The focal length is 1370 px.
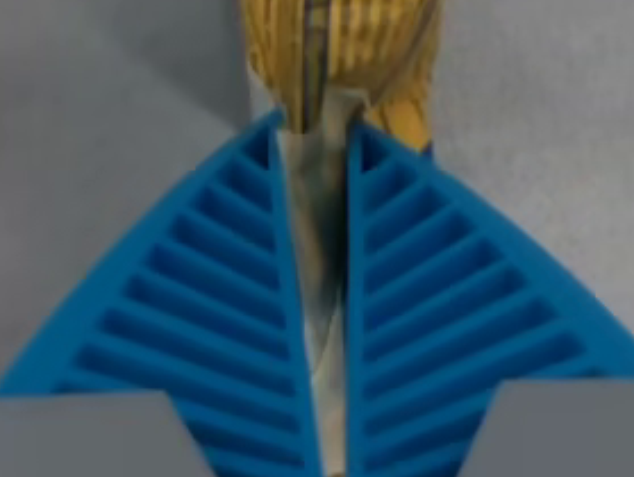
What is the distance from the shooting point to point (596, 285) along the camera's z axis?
231mm

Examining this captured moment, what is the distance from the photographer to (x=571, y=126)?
0.22 m

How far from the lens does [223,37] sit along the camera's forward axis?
210 mm

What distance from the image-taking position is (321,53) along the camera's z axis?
163mm

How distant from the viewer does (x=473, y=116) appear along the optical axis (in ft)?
0.71

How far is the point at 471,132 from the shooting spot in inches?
8.59

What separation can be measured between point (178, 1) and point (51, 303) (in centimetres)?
5.8

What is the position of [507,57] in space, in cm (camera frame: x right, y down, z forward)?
(3.0, -2.8, 21.2)

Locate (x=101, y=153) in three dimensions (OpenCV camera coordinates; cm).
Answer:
(-3.5, -1.4, 21.9)

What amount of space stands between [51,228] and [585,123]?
88 mm

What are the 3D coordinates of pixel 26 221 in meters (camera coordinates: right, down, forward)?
(-0.048, -0.003, 0.225)

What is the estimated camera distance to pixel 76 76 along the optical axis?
0.21 metres

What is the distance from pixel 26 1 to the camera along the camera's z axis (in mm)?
207

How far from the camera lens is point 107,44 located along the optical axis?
211mm
